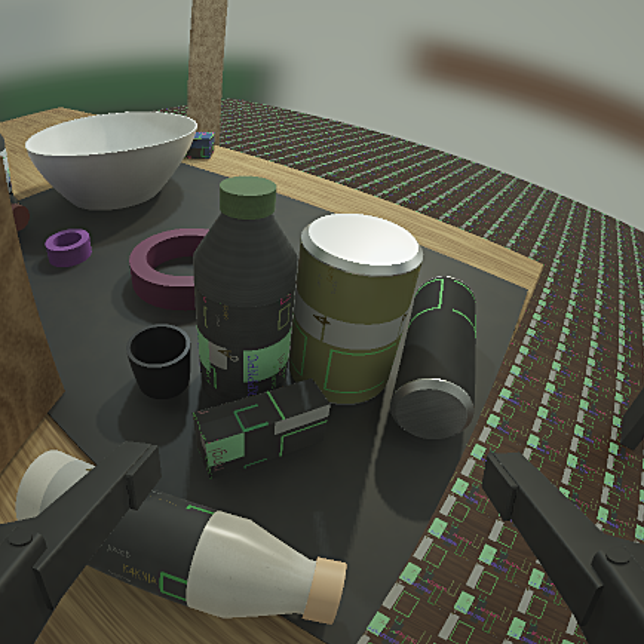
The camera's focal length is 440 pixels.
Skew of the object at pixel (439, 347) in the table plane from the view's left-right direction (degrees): 73 degrees
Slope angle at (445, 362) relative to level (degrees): 1 degree
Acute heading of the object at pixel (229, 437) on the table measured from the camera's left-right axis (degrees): 29 degrees
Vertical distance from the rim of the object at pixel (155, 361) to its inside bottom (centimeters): 3.0 cm
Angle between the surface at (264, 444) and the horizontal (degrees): 90 degrees
